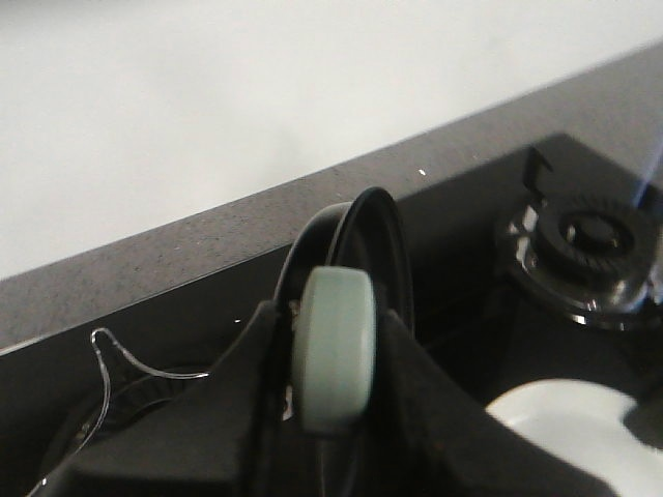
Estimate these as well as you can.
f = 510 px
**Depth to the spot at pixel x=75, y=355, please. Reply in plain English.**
The spot at pixel x=75, y=355 sits about 457 millimeters away.

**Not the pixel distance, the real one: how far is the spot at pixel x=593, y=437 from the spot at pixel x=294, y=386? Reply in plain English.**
340 millimeters or so.

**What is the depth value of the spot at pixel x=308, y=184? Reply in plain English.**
The spot at pixel x=308, y=184 sits about 641 millimeters away.

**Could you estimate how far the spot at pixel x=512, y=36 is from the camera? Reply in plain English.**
Around 683 millimeters.

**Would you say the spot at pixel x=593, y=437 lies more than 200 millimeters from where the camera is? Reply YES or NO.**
YES

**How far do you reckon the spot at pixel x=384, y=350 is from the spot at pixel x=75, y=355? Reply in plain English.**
Somewhere around 439 millimeters.

